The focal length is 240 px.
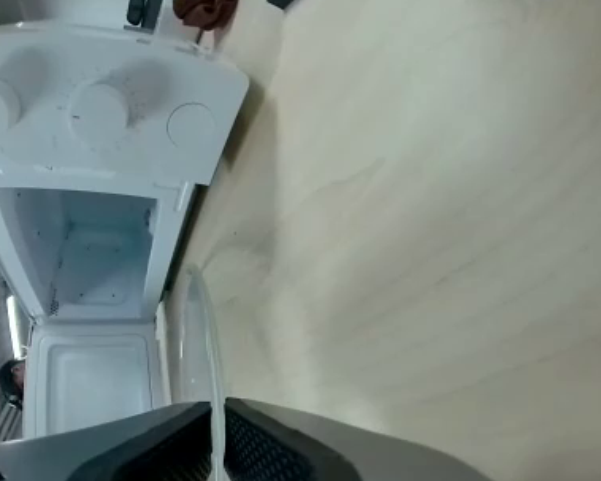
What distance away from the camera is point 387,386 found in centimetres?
8.5

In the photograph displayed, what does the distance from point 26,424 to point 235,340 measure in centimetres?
38.7

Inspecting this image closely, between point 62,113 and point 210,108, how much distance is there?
10.1 centimetres

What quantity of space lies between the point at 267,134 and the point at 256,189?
0.040 m

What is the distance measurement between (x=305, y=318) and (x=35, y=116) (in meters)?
0.211

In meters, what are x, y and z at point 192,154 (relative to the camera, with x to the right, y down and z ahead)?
(-0.080, -0.070, 0.172)

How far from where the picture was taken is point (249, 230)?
0.174m

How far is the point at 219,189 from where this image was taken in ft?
0.738

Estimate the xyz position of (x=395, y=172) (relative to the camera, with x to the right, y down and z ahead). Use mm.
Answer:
(38, -27, 97)

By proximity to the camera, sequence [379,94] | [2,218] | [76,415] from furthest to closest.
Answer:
[76,415], [2,218], [379,94]

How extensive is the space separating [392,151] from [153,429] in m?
0.138

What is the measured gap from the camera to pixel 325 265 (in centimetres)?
11.8

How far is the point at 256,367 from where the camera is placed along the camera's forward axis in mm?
147

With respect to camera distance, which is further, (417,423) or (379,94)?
(379,94)

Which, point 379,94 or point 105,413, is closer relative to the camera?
point 379,94

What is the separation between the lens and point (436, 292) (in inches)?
3.16

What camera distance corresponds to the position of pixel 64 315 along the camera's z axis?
0.867 feet

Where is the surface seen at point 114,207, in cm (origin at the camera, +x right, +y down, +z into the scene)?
(-39.9, -9.2, 42.8)

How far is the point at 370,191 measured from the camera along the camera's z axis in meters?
0.105

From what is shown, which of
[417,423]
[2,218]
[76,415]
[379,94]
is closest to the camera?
[417,423]

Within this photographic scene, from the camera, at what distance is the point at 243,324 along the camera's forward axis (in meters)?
0.167

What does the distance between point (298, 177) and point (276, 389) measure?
127 mm

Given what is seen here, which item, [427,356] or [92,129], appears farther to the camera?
[92,129]
